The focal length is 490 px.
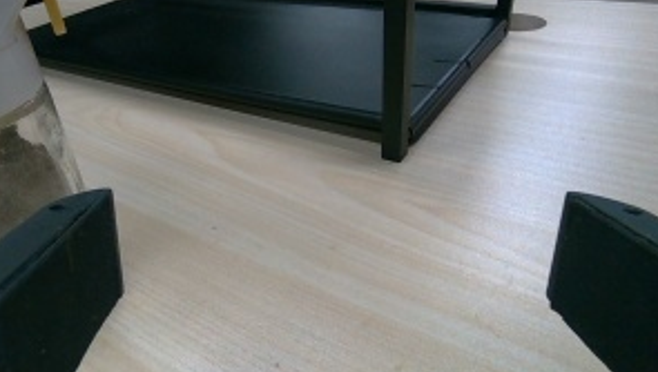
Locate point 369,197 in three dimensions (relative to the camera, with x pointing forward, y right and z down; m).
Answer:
(0.271, 0.021, 0.006)

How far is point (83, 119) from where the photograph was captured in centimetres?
36.2

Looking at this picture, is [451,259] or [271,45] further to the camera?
[271,45]

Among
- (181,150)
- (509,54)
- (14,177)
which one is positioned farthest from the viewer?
(509,54)

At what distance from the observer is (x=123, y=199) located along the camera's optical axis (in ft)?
0.906

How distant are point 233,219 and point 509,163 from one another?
164 mm

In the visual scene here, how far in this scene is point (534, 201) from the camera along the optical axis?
0.265 m

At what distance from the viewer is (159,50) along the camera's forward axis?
44.5 cm

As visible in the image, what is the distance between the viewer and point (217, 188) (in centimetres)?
28.0

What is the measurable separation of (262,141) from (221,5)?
0.993 ft

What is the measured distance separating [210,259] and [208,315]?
0.034 metres

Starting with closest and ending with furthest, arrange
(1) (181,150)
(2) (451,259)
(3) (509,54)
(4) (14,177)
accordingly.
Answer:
(4) (14,177) → (2) (451,259) → (1) (181,150) → (3) (509,54)

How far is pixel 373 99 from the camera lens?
33.7 cm

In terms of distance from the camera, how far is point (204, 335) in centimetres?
19.7

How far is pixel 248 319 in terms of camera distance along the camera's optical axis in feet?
0.670

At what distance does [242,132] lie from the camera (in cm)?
33.2

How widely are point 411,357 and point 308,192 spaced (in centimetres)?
11.4

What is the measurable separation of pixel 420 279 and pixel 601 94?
237mm

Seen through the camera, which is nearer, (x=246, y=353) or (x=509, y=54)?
(x=246, y=353)

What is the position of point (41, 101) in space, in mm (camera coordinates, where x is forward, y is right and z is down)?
(180, -113, -33)

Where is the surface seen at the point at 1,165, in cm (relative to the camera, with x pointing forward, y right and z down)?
(16.8, -12.1, -0.7)

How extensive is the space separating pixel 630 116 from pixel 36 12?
2.258 feet
